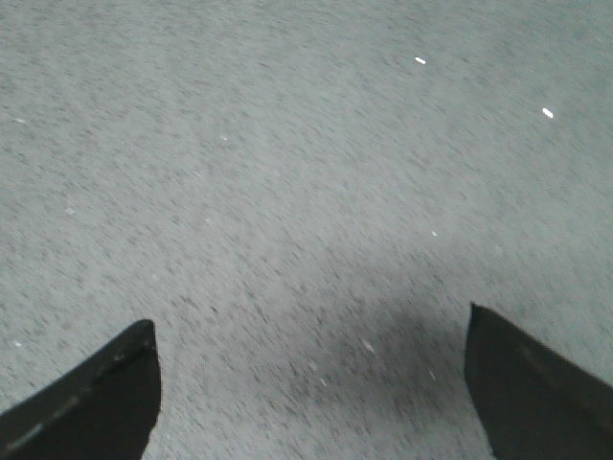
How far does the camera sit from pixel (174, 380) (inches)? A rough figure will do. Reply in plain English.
Relative to the camera, pixel (174, 380) sits at a depth of 12 in.
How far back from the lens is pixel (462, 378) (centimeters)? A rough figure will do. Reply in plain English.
The depth of pixel (462, 378) is 31 cm.
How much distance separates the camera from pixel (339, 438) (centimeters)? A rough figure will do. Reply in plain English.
The distance from the camera to pixel (339, 438) is 29 cm.
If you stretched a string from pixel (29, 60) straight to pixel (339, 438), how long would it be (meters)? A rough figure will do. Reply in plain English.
In the real scene, pixel (29, 60) and pixel (339, 438) are separated by 0.38 m, point to point.
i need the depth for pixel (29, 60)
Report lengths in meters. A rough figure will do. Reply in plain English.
In this image, the depth of pixel (29, 60) is roughly 0.40 m.
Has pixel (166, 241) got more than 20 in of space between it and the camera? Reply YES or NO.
NO
